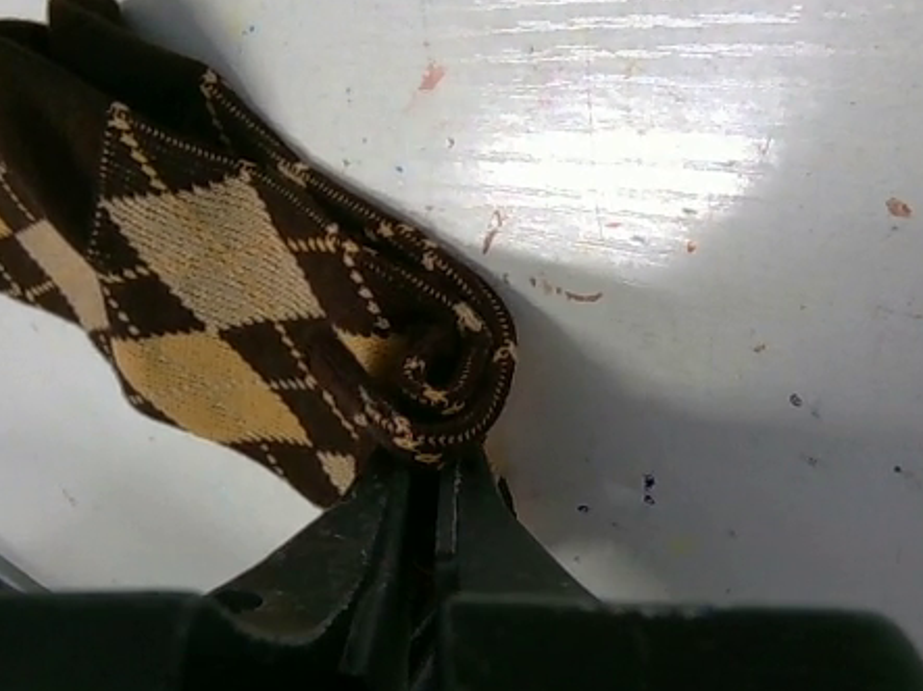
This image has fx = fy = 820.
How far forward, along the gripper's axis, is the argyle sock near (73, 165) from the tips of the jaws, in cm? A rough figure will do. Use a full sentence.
Ignoring sideways offset, the argyle sock near (73, 165) is ahead of the fingertips along the gripper's pointing direction by 5 cm.
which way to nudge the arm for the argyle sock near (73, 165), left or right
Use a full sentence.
In this image, the argyle sock near (73, 165) sits on the gripper's left.
